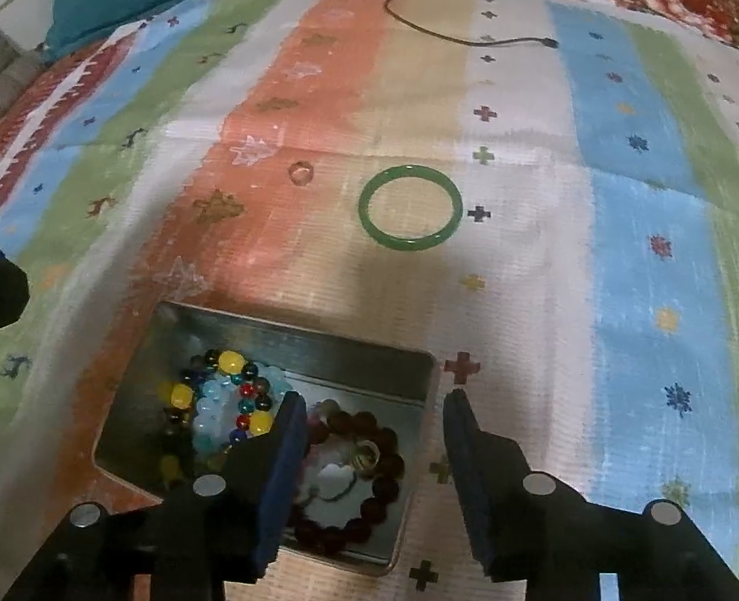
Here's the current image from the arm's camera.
What's the camera depth reading for the point at [15, 242], in centimeters? A rough figure will do. Tell me briefly.
Answer: Looks like 33 cm.
What's the camera depth reading for the metal tray located at [355, 359], in centimeters? A rough figure will do. Tell me briefly.
Answer: Looks like 19 cm.
What's the camera depth reading for the point at [256, 294], in centimeters? A rough figure will do. Tell me briefly.
Answer: Looks like 27 cm.
